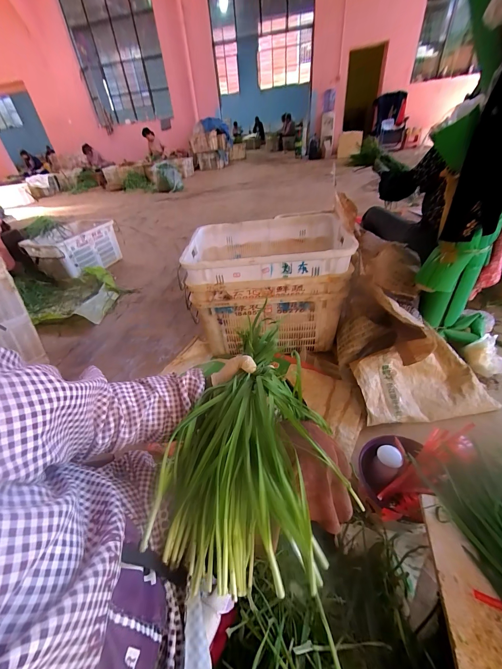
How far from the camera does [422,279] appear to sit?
1164 millimetres

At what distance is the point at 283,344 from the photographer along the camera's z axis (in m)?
1.320

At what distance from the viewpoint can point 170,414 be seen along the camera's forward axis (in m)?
0.438

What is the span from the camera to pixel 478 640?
367 mm

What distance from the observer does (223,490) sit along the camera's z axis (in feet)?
1.196

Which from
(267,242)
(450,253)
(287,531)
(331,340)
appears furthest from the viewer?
(267,242)

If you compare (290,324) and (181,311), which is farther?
(181,311)

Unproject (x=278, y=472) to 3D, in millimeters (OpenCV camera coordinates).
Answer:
(40, 201, 382)

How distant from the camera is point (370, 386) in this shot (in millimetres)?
1042

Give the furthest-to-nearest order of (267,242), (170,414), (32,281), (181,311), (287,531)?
(32,281) → (181,311) → (267,242) → (170,414) → (287,531)

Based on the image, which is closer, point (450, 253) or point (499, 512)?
point (499, 512)

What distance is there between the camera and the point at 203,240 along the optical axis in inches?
57.72

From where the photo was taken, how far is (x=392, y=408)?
995mm

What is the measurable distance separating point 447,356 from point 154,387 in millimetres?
1181

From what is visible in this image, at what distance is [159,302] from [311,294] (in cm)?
123.6

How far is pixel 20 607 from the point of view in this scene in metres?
0.161

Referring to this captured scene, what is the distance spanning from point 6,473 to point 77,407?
9.3 centimetres

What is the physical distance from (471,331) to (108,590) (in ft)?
4.886

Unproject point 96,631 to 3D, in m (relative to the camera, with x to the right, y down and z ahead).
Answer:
(-0.117, 0.226, 0.189)

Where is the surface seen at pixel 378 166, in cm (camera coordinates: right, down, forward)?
(77.3, -100.9, 175.1)

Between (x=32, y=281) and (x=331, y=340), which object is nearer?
(x=331, y=340)

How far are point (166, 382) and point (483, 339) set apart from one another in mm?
1305

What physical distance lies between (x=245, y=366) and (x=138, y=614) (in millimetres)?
330
